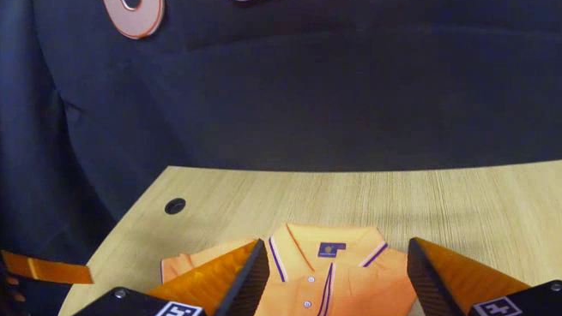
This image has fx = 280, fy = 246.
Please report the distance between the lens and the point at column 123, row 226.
It's about 20.6in away.
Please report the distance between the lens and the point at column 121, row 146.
It's about 26.7in away.
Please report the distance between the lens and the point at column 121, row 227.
It's about 20.6in away.
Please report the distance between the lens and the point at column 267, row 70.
It's about 16.0in away.
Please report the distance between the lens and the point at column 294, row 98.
It's about 16.8in away.
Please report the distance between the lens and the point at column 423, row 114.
It's about 14.4in away.
